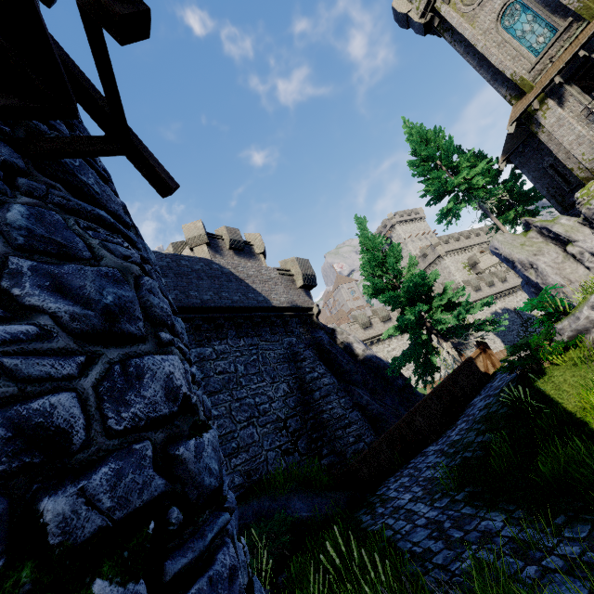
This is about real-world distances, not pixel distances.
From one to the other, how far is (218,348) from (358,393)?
22.3 feet

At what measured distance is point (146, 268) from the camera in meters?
2.52

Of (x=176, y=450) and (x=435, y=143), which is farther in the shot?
(x=435, y=143)

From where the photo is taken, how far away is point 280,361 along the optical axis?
45.3 feet

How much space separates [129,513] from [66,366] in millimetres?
741

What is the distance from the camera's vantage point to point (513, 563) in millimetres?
3922

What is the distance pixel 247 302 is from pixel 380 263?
24.1 feet

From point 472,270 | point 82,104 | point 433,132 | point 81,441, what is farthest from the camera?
point 472,270

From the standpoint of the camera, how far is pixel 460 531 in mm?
5129

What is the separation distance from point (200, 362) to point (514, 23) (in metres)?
25.4

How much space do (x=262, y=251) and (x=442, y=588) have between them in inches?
845

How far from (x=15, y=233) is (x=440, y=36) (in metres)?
30.4

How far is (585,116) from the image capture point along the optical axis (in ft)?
51.1

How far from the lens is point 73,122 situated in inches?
138

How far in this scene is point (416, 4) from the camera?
21828mm

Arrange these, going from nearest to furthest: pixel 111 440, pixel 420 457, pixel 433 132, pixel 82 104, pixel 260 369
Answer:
1. pixel 111 440
2. pixel 82 104
3. pixel 420 457
4. pixel 260 369
5. pixel 433 132

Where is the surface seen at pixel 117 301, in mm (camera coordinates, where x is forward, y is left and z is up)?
(1842, 1114, -26)

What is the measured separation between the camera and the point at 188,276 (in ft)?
39.9

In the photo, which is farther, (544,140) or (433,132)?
(433,132)

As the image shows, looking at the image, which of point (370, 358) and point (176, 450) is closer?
point (176, 450)

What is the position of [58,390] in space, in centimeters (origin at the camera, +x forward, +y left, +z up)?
(136, 109, -43)

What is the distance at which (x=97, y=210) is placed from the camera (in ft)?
8.39

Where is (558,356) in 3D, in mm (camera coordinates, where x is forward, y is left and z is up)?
(8336, -7333, -1680)
